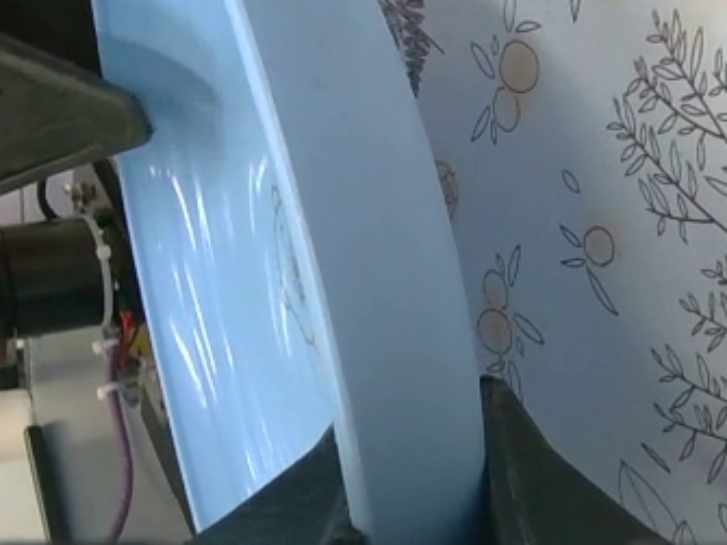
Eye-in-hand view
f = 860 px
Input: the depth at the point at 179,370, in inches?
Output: 10.3 in.
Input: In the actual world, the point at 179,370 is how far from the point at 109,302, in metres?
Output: 0.229 m.
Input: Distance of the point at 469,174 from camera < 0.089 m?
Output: No.
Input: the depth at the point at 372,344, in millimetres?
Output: 86 mm.
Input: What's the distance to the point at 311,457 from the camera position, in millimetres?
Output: 105 mm.
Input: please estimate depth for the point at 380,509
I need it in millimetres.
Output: 85 mm.
